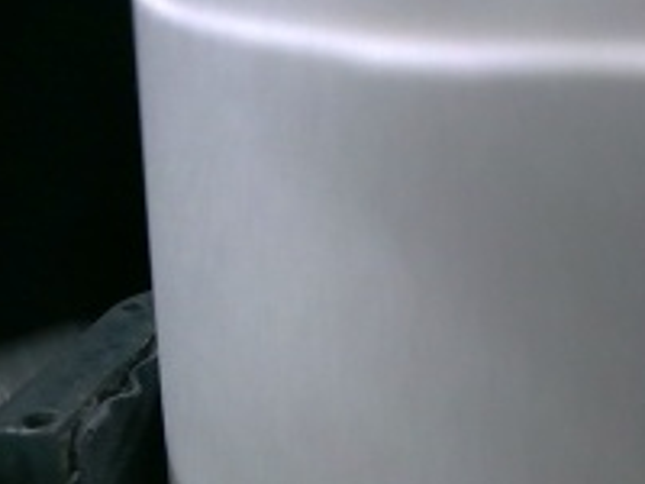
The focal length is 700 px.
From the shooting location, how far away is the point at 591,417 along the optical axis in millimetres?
47

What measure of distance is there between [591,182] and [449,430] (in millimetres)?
21

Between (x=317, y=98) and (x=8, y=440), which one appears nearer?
(x=317, y=98)

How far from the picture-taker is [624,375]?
46mm

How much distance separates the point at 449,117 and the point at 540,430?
2.3cm

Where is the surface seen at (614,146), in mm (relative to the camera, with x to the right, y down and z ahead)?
(18, -6, 40)

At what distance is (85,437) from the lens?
68mm

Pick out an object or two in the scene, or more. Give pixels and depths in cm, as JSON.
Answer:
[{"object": "top white cup", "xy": [546, 288], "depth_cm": 4.4}]

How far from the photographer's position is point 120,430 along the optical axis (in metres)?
0.073

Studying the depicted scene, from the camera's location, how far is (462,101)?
4.1 centimetres

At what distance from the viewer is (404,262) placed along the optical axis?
4.6 centimetres

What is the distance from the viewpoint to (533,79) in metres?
0.040

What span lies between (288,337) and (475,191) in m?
0.018

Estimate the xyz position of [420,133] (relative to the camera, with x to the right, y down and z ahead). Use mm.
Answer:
(6, -7, 43)

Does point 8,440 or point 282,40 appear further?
point 8,440

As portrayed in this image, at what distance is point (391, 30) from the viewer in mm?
43
